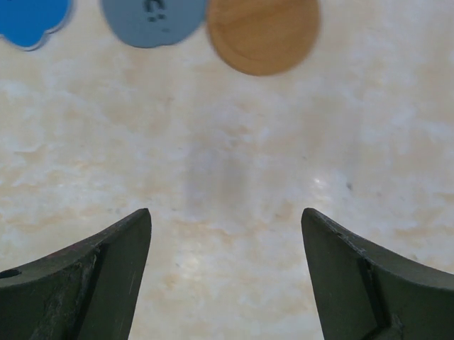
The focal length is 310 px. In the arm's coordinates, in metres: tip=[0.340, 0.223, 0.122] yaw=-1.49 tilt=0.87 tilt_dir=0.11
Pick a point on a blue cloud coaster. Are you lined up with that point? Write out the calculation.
Blue cloud coaster: at (22, 20)
Spot straight below the gripper: (232, 196)
Error right in the picture ~ -0.171 m
Error up in the picture ~ 0.142 m
Picture right, in the arm's axes = (cos(yaw), sin(yaw)) = (cos(-1.49), sin(-1.49)) = (0.081, -0.997)
Picture up, in the arm's axes = (-sin(yaw), cos(yaw)) = (0.997, 0.081)
Move = error right * picture right + error up * picture up = -0.171 * (0.081, -0.997) + 0.142 * (0.997, 0.081) = (0.128, 0.182) m
Goal = tip + move = (0.340, 0.223) + (0.128, 0.182) = (0.468, 0.405) m
Distance to move = sqrt(0.128**2 + 0.182**2) = 0.223 m
Lined up (within 0.02 m)? 0.223 >= 0.02, so no
